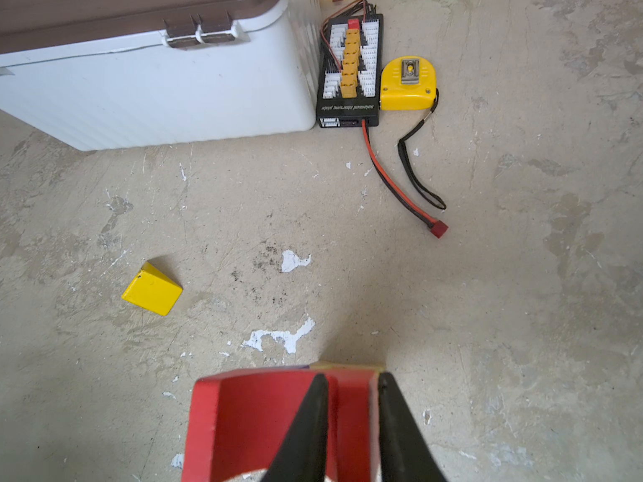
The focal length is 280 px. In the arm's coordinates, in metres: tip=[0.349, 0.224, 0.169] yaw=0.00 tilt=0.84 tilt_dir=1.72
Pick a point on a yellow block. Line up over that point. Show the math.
Yellow block: at (151, 290)
Spot straight below the gripper: (347, 390)
Gap right in the picture ≈ -0.213 m
Gap up in the picture ≈ 0.059 m
Picture right, in the arm's axes = (cos(yaw), sin(yaw)) = (cos(0.00), sin(0.00)) = (1.000, 0.000)
Picture up, in the arm's axes = (-sin(yaw), cos(yaw)) = (0.000, 1.000)
Move = gap right × picture right + gap up × picture up = -0.213 × (1.000, 0.000) + 0.059 × (0.000, 1.000) = (-0.213, 0.059) m
New position = tip + move = (0.349, 0.224) + (-0.213, 0.059) = (0.136, 0.283) m
Length of the move = √((-0.213)² + 0.059²) = 0.221 m
Already lined up (within 0.02 m)? 0.221 ≥ 0.02, so no
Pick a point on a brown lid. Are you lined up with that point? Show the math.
Brown lid: at (62, 3)
Spot straight below the gripper: (347, 390)
Gap right in the picture ≈ -0.194 m
Gap up in the picture ≈ 0.217 m
Picture right, in the arm's axes = (cos(yaw), sin(yaw)) = (cos(0.00), sin(0.00)) = (1.000, 0.000)
Picture up, in the arm's axes = (-sin(yaw), cos(yaw)) = (0.000, 1.000)
Move = gap right × picture right + gap up × picture up = -0.194 × (1.000, 0.000) + 0.217 × (0.000, 1.000) = (-0.194, 0.217) m
New position = tip + move = (0.349, 0.224) + (-0.194, 0.217) = (0.155, 0.441) m
Length of the move = √((-0.194)² + 0.217²) = 0.291 m
Lined up (within 0.02 m)? 0.291 ≥ 0.02, so no
